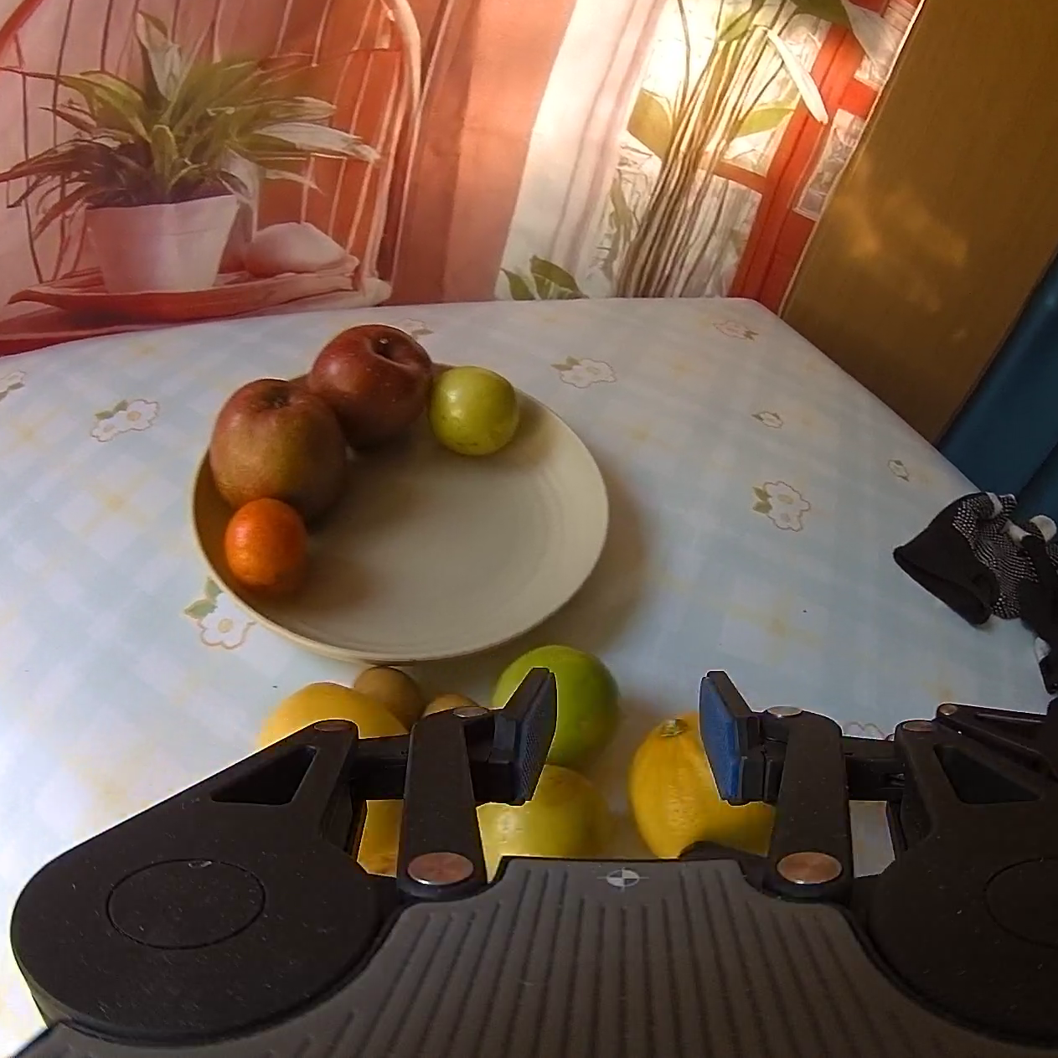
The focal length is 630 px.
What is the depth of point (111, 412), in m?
0.271
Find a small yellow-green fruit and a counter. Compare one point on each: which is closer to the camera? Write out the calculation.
Small yellow-green fruit: at (474, 410), depth ≈ 29.8 cm
Counter: at (803, 506), depth ≈ 38.3 cm
Compare the depths: 29.8 < 38.3
Answer: small yellow-green fruit
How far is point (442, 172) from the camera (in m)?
0.462
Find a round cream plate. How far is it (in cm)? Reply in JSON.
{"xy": [487, 556], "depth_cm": 27.9}
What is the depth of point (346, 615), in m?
0.235
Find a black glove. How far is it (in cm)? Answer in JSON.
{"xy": [996, 565], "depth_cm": 36.6}
